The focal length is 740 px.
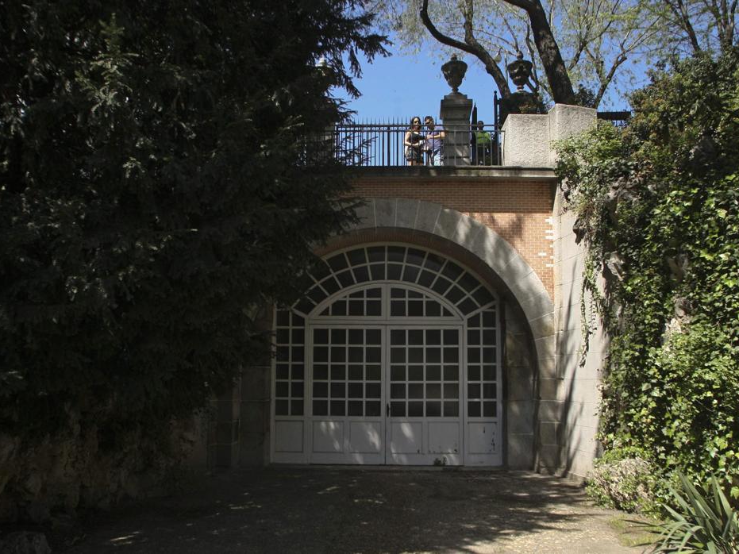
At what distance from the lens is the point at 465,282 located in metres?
11.5

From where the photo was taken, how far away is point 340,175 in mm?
6573

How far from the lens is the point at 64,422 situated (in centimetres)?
669

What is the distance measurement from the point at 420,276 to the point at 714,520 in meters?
6.78

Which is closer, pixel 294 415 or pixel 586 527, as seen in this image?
pixel 586 527

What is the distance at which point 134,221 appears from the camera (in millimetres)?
5499

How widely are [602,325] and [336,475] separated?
414 centimetres

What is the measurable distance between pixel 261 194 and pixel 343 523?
11.0 feet

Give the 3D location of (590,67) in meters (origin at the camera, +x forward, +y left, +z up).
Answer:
(20.80, -6.27, 5.94)

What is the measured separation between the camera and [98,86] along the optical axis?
5270 mm

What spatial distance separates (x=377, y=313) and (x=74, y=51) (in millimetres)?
6659

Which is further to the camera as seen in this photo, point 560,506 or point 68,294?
point 560,506

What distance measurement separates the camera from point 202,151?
5.89m

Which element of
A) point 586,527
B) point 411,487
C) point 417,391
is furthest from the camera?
point 417,391

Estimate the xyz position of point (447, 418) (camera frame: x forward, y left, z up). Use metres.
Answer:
(11.24, -1.19, -2.16)

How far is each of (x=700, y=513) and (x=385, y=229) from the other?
6457mm

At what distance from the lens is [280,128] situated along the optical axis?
6019 millimetres

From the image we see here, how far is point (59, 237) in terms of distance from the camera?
4975 mm

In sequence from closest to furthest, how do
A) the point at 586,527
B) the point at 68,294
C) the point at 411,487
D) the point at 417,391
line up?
the point at 68,294 < the point at 586,527 < the point at 411,487 < the point at 417,391

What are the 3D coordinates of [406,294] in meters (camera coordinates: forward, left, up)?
(11.48, -0.57, -0.28)

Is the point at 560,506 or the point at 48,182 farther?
the point at 560,506

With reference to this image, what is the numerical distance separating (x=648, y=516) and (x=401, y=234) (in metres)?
5.49

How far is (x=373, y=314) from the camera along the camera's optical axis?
452 inches
